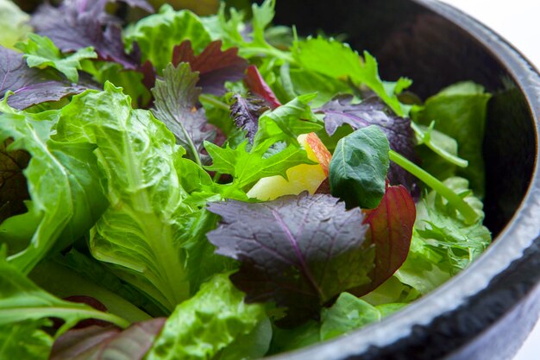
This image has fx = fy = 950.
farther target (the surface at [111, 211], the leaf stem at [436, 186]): the leaf stem at [436, 186]
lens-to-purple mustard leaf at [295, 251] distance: 31.3 cm
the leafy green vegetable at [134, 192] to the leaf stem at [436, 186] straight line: 13.8 cm
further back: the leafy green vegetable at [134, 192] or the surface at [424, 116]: the surface at [424, 116]
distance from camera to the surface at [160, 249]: 33.0 cm
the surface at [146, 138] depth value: 33.9 cm
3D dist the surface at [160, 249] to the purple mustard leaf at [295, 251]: 5.0 cm
